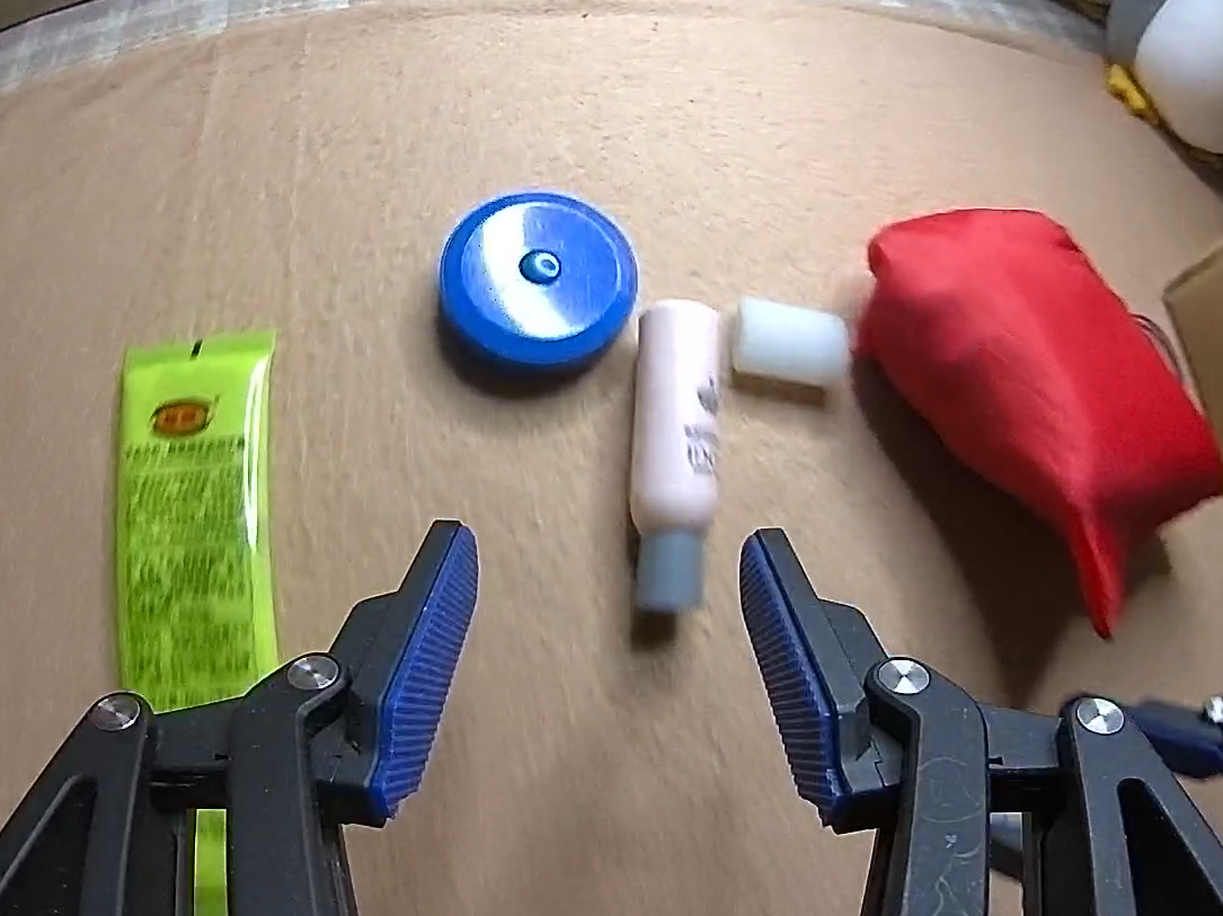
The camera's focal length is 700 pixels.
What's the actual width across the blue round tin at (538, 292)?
51 millimetres or so.

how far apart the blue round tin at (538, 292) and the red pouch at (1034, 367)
About 124 millimetres, straight-line.

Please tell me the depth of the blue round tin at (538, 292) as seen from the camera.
Roughly 169 millimetres from the viewpoint.

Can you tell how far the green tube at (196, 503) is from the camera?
Somewhere near 138 millimetres.

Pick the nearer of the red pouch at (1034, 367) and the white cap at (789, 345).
The red pouch, it seems.

